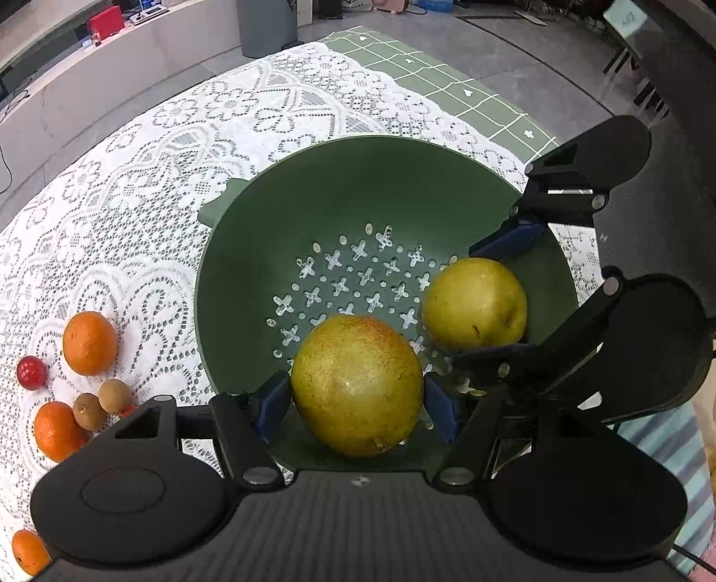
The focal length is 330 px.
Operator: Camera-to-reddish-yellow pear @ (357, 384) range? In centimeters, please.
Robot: It's 12.7 centimeters away.
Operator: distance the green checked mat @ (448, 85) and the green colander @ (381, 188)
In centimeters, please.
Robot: Roughly 27.3 centimeters.
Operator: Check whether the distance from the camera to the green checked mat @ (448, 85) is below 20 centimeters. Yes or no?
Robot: no
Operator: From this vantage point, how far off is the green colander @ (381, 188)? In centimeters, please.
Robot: Depth: 21.8 centimeters.
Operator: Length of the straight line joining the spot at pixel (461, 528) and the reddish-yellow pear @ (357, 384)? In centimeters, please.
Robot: approx 8.4 centimeters
